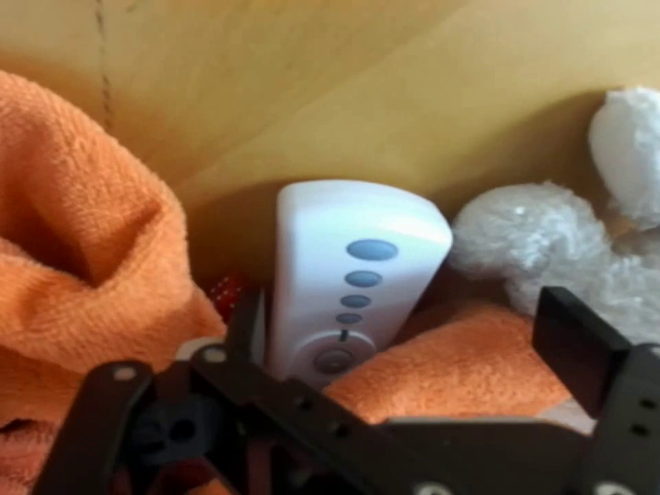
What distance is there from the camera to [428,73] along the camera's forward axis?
16.1cm

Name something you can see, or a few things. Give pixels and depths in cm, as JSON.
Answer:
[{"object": "towel", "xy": [29, 157], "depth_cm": 14.3}, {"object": "white remote control", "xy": [361, 220], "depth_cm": 16.0}]

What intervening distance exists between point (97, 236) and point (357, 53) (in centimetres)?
9.5

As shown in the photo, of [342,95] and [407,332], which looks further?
[407,332]

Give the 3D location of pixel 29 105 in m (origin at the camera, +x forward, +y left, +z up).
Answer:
(0.136, 0.084, 0.040)

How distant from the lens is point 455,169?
0.611 ft

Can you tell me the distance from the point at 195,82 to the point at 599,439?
134mm

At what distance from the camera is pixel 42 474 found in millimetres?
79

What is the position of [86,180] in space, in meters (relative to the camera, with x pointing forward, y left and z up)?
(0.142, 0.070, 0.019)

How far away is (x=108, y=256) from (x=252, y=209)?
0.054 metres

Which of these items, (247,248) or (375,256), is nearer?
(375,256)

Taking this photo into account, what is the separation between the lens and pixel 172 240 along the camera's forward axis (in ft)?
0.479

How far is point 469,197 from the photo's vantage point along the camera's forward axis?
0.641ft

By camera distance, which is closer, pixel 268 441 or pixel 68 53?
pixel 268 441

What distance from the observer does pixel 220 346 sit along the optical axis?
0.116 meters

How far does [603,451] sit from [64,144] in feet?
0.476

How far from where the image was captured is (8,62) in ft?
0.454

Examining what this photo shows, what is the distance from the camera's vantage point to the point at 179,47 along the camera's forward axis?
143mm
